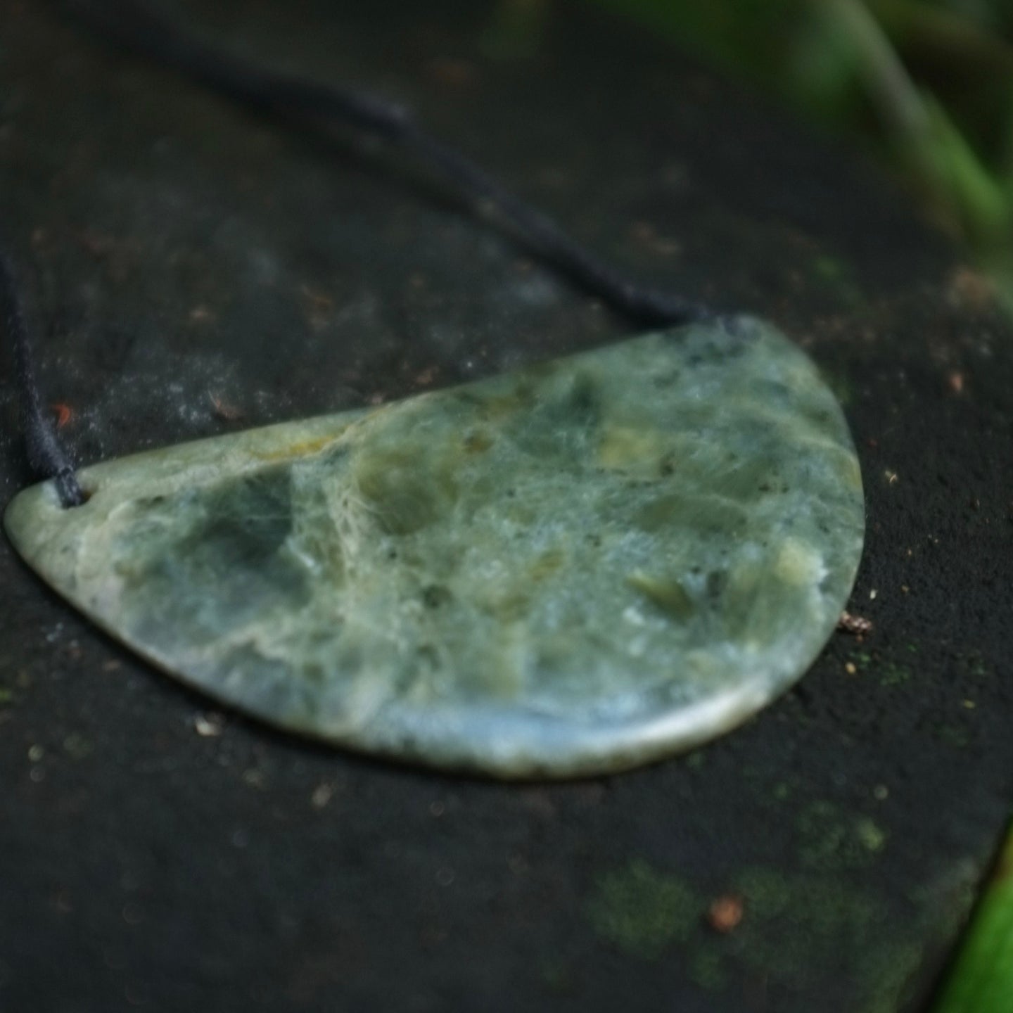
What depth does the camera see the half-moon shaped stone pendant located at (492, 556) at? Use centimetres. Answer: Roughly 15cm from the viewpoint.
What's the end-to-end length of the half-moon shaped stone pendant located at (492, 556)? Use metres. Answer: 0.06m or so.
